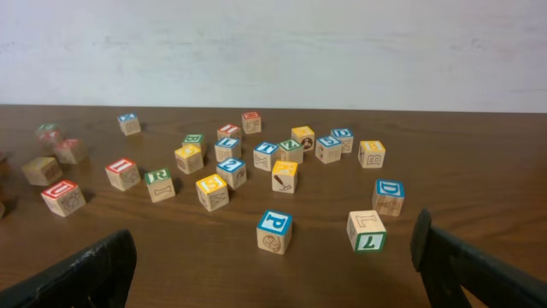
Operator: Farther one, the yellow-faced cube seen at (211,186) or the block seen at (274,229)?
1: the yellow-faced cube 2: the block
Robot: 1
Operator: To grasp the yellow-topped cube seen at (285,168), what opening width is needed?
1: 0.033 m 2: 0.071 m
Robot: 1
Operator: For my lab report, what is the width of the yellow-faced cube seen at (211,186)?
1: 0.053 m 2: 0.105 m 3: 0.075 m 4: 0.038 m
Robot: 4
